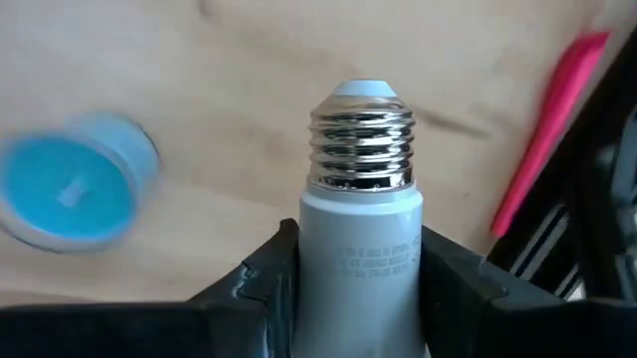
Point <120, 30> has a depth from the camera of 134 millimetres.
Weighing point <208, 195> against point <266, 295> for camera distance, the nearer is point <266, 295>.
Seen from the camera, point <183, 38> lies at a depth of 140 millimetres.
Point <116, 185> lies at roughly 152 millimetres from the camera.
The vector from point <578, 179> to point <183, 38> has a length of 227 millimetres.
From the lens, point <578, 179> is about 190 millimetres away.
